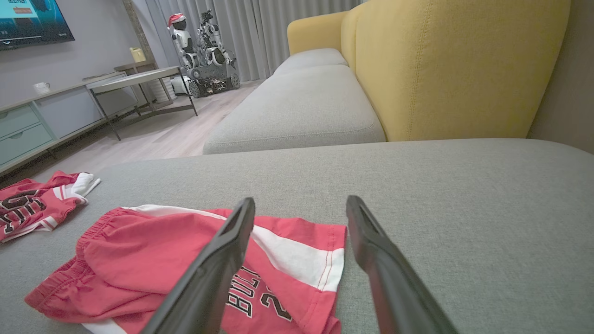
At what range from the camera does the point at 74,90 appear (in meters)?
1.95

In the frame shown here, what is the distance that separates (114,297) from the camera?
213mm

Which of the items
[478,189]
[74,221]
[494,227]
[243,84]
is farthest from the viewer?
[243,84]

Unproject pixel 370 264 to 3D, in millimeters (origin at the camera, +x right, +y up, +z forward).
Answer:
(26, -28, 80)

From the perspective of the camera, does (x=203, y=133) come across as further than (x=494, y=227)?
Yes

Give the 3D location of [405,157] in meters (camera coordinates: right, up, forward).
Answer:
(0.181, 0.046, 0.379)

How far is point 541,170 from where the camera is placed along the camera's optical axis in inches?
12.24

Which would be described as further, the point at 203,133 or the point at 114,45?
the point at 114,45

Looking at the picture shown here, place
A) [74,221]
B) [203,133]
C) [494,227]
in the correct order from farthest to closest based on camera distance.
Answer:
[203,133]
[74,221]
[494,227]

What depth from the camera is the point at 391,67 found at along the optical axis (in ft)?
1.97

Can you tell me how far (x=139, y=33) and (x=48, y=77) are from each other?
51.62 inches

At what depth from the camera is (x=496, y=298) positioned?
0.18m

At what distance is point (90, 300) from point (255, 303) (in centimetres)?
16.9

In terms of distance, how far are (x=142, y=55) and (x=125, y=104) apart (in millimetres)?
755

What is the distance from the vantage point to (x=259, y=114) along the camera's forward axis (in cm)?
75.6

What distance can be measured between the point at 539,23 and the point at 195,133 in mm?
1985

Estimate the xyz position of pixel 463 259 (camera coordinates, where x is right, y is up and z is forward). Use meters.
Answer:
(0.160, -0.071, 0.215)

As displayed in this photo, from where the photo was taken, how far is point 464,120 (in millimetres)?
516

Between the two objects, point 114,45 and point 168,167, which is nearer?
point 168,167

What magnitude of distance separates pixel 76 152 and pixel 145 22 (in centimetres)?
226.6

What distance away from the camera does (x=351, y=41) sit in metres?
1.51

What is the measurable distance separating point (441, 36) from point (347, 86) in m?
0.52

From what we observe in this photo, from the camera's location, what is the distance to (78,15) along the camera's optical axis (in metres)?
2.24
